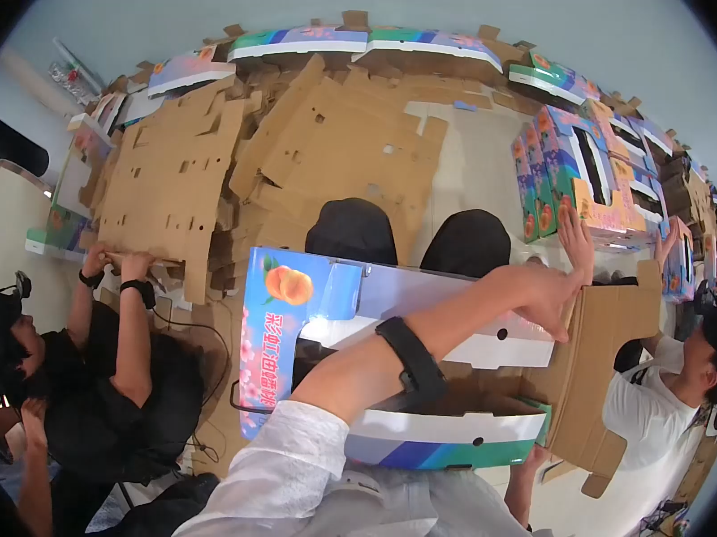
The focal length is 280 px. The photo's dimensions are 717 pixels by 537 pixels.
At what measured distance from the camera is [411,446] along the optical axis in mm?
271

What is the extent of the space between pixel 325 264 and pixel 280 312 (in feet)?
0.230

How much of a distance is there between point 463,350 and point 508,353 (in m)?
0.064

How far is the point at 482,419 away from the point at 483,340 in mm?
96

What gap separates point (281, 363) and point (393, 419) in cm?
13.9

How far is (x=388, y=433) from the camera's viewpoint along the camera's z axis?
0.896ft

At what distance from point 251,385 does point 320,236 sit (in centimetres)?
23.8

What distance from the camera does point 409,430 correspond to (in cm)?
27.1

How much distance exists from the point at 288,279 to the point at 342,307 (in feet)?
0.212

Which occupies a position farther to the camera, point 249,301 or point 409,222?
point 409,222

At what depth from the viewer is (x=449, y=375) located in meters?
0.362

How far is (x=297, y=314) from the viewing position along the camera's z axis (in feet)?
0.923

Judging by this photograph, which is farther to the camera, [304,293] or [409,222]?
[409,222]

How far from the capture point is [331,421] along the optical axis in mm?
198

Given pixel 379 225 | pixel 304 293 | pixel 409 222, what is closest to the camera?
pixel 304 293

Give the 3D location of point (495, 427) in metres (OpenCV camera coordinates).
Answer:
(0.164, 0.190, 0.259)

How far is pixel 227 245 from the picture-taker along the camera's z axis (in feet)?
2.441

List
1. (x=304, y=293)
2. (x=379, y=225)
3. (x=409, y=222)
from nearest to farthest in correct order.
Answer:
(x=304, y=293) < (x=379, y=225) < (x=409, y=222)

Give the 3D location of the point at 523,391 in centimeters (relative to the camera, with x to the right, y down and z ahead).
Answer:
(25.3, 18.9, 33.6)

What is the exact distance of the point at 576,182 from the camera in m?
0.523

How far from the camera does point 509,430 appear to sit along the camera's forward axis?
0.258 metres

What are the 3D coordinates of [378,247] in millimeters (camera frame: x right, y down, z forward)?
(28, -29, 386)

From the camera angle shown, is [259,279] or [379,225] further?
[379,225]
